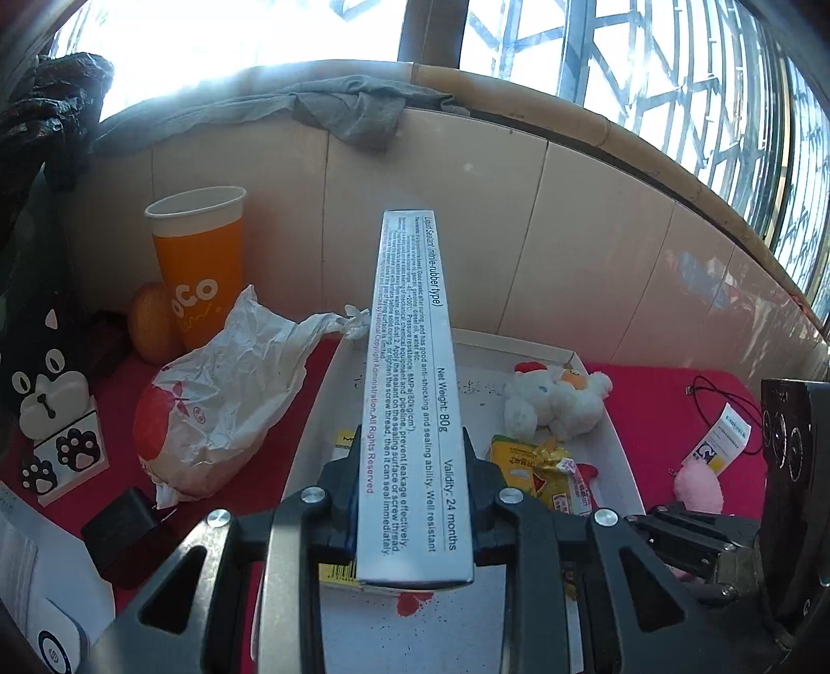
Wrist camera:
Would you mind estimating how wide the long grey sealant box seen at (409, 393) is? 2.8 cm
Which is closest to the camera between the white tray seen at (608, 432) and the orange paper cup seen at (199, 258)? the orange paper cup
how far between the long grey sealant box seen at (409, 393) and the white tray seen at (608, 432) 24.2 cm
